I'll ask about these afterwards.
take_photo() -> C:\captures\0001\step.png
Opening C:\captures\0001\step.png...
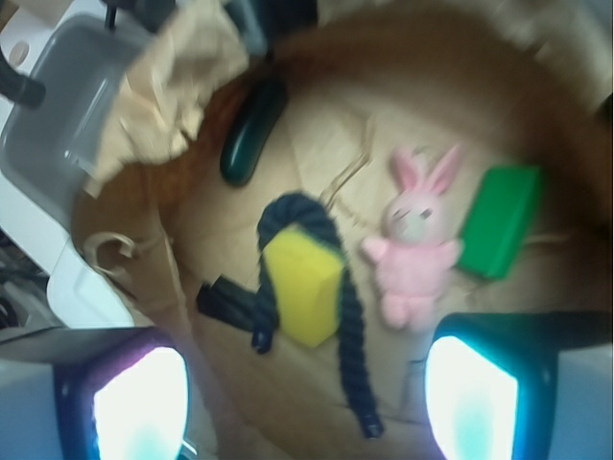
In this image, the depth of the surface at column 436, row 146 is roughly 19.6 centimeters.
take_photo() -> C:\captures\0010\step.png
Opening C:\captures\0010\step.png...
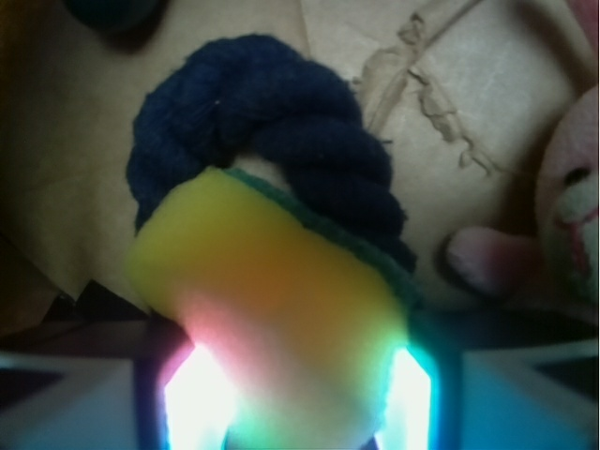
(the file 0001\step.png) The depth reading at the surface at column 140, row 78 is 12.8 centimeters.
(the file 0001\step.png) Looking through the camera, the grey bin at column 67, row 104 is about 28.3 centimeters away.
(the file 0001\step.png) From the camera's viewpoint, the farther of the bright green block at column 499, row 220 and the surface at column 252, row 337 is the surface at column 252, row 337.
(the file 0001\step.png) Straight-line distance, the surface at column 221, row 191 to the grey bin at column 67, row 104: 19.8 centimeters.
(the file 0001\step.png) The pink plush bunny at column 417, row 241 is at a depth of 16.9 centimeters.
